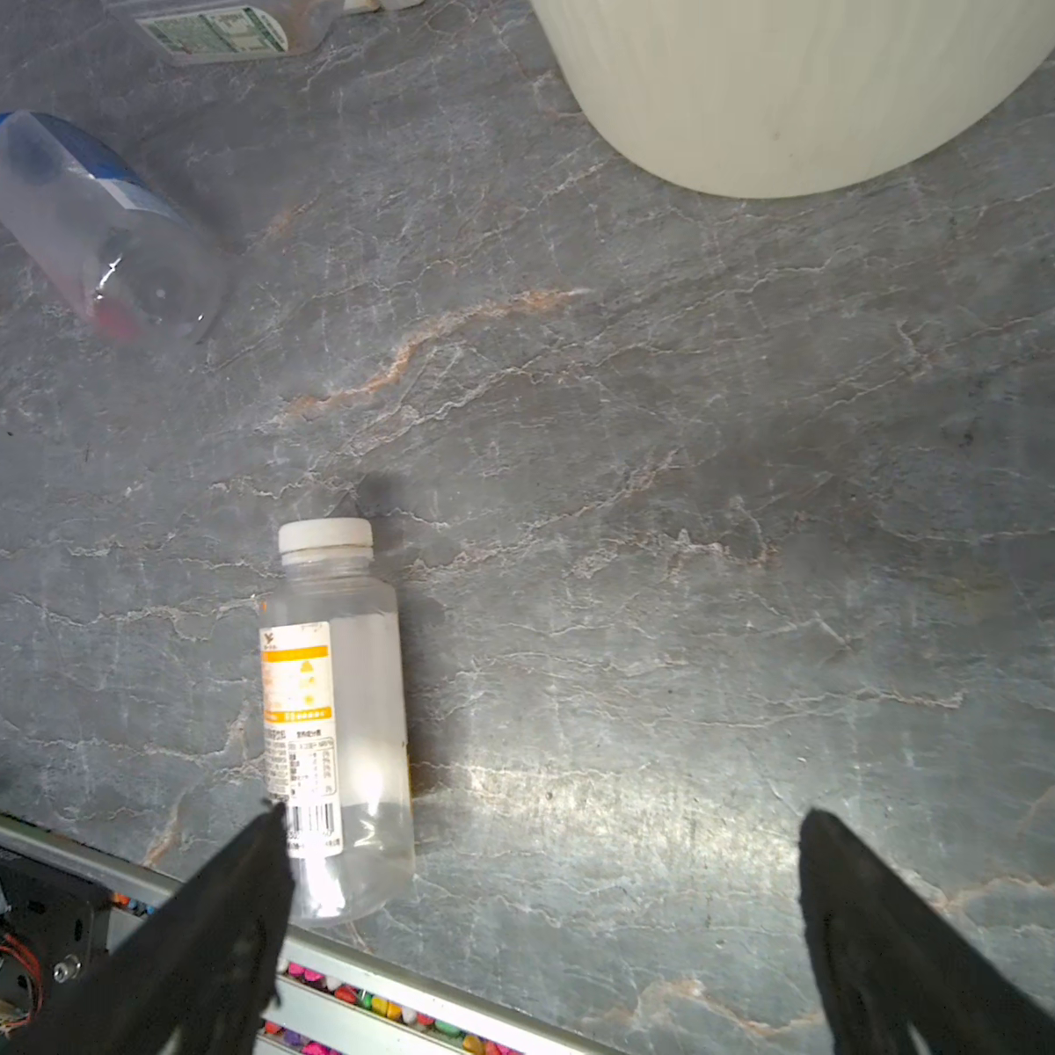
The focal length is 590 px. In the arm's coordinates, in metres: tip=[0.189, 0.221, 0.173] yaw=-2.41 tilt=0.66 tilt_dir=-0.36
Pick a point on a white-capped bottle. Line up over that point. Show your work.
White-capped bottle: at (337, 763)
Spot straight below the gripper: (669, 680)
Offset right in the picture: about -0.124 m
Offset up in the picture: about -0.029 m
Picture right, in the arm's axes = (cos(yaw), sin(yaw)) = (cos(-2.41), sin(-2.41)) = (-0.744, -0.668)
Picture up, in the arm's axes = (-sin(yaw), cos(yaw)) = (0.668, -0.744)
Move = offset right * picture right + offset up * picture up = -0.124 * (-0.744, -0.668) + (-0.029) * (0.668, -0.744) = (0.073, 0.104) m
Target = tip + move = (0.189, 0.221) + (0.073, 0.104) = (0.262, 0.325) m
Distance to move = sqrt(0.073^2 + 0.104^2) = 0.127 m
Already lined up (within 0.02 m)? 0.127 >= 0.02, so no
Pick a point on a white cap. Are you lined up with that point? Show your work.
White cap: at (343, 533)
Spot straight below the gripper: (669, 680)
Offset right in the picture: about -0.133 m
Offset up in the picture: about 0.059 m
Picture right, in the arm's axes = (cos(yaw), sin(yaw)) = (cos(-2.41), sin(-2.41)) = (-0.744, -0.668)
Picture up, in the arm's axes = (-sin(yaw), cos(yaw)) = (0.668, -0.744)
Move = offset right * picture right + offset up * picture up = -0.133 * (-0.744, -0.668) + 0.059 * (0.668, -0.744) = (0.138, 0.045) m
Target = tip + move = (0.189, 0.221) + (0.138, 0.045) = (0.327, 0.266) m
Distance to move = sqrt(0.138^2 + 0.045^2) = 0.145 m
Lined up (within 0.02 m)? 0.145 >= 0.02, so no
